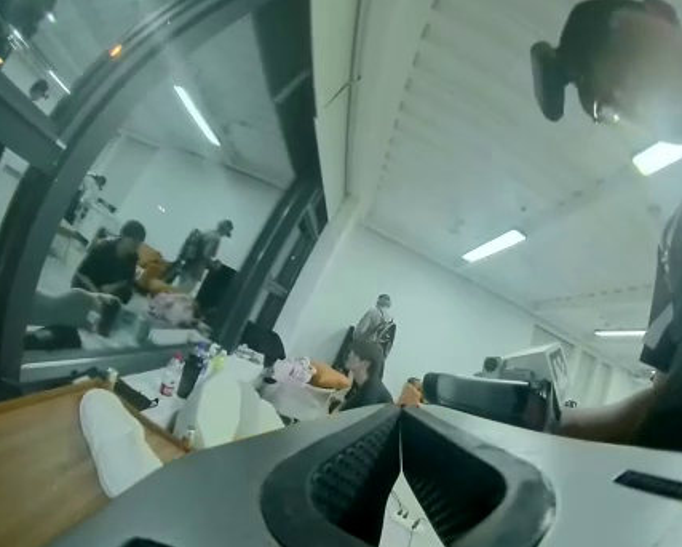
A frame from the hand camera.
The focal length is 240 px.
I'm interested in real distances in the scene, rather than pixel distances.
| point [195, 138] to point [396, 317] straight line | 512cm. |
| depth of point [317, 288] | 309cm. |
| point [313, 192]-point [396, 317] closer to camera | Point [313, 192]. |
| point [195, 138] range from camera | 428cm. |
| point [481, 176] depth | 204cm. |
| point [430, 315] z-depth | 383cm. |
